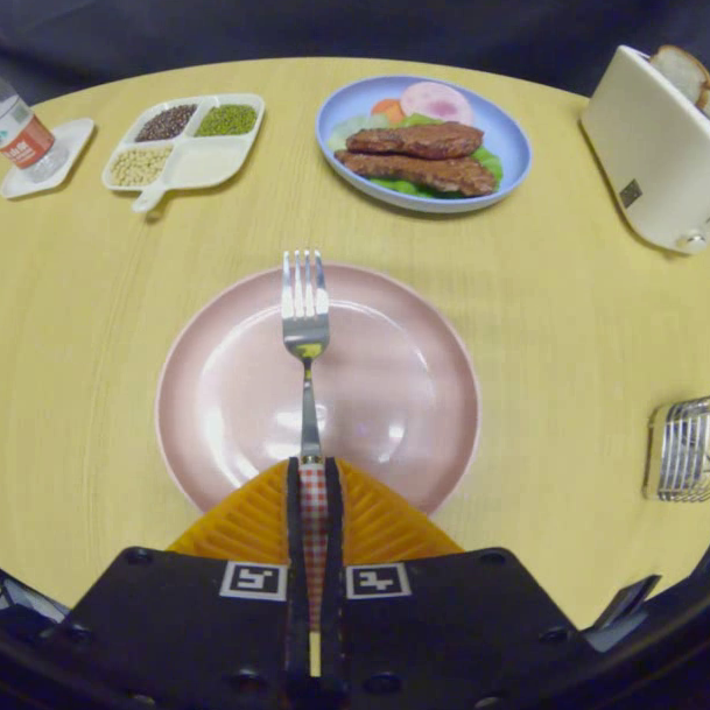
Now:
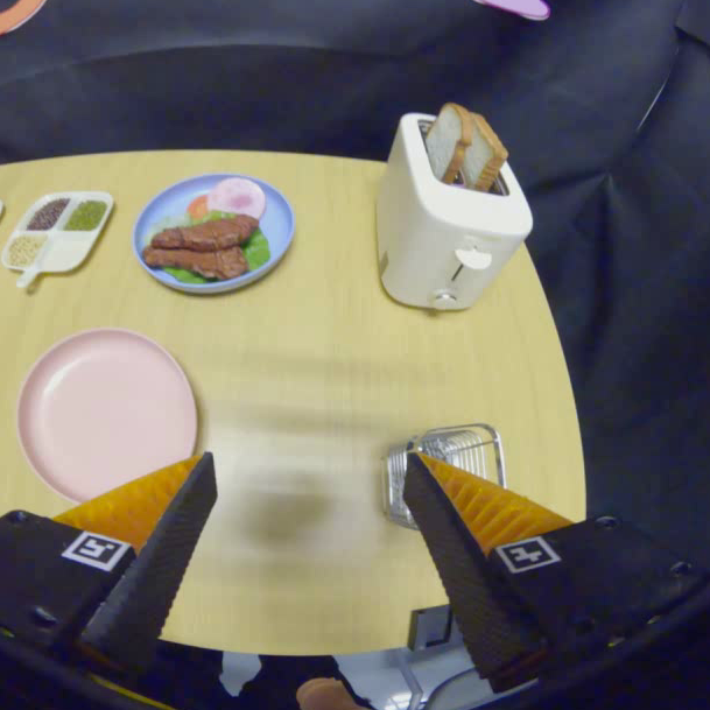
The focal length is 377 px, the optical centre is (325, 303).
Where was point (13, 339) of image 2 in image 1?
[129, 285]
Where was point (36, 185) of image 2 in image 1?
[141, 98]
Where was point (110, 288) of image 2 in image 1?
[285, 207]
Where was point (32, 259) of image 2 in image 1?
[152, 175]
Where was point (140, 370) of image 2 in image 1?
[369, 321]
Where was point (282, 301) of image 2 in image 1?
[531, 229]
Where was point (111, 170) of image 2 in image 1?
[244, 76]
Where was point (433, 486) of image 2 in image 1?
on the gripper
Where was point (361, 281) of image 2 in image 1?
[602, 213]
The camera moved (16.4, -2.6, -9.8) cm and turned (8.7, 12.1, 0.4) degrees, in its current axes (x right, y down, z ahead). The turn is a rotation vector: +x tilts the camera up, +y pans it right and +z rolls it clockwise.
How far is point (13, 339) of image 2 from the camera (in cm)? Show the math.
Match in image 1: (129, 285)
Lens distortion: too large to triangulate
Estimated depth ~ 33.4 cm
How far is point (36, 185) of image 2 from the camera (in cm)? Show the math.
Match in image 1: (141, 98)
Lens distortion: too large to triangulate
Estimated depth ~ 48.6 cm
